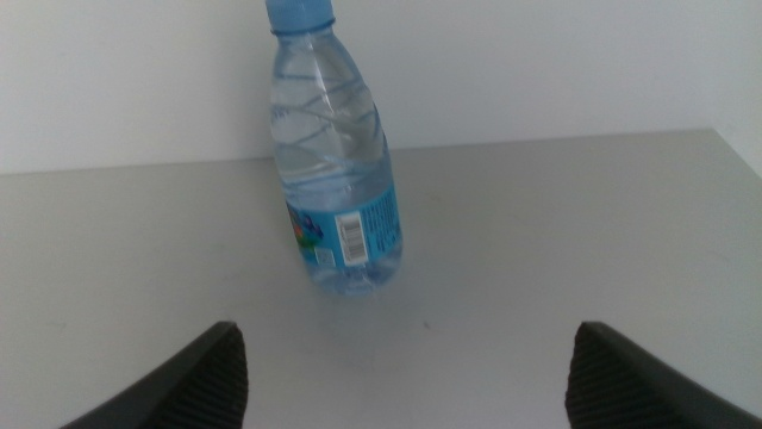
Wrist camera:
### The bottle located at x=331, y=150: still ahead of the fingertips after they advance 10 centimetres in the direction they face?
yes

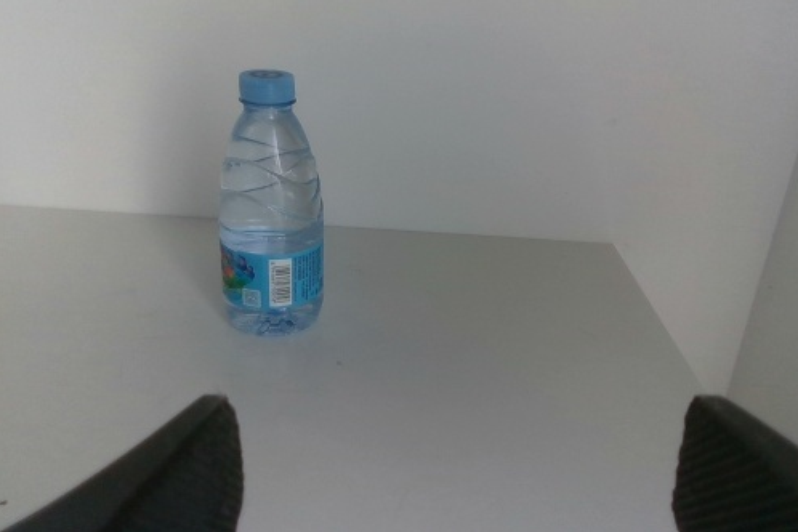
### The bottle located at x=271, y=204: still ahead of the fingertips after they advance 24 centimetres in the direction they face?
yes

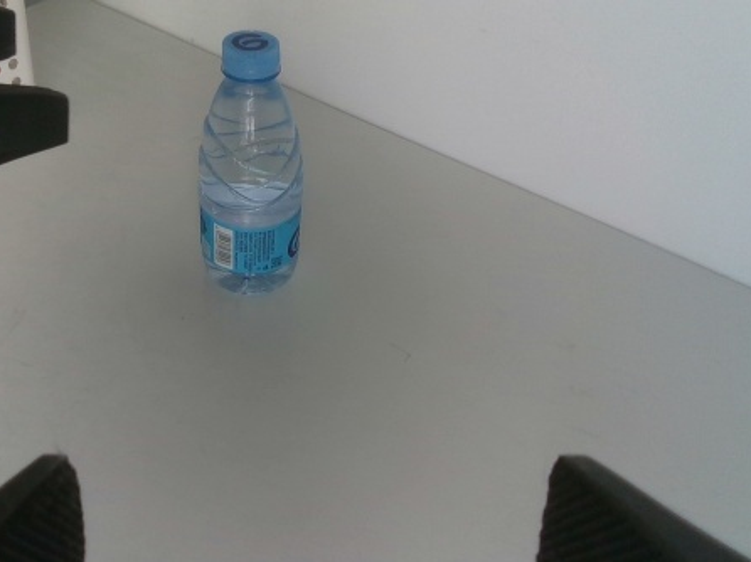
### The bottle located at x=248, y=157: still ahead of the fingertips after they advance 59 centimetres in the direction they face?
no

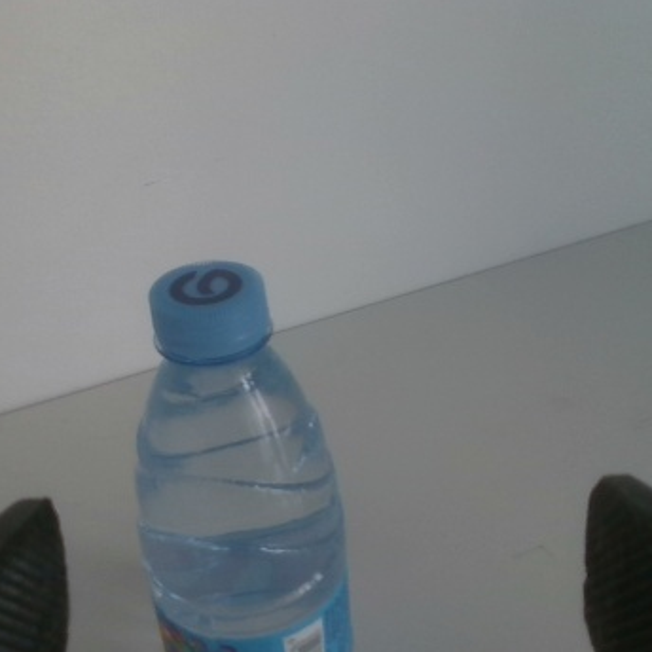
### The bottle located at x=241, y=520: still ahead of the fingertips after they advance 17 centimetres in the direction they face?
no

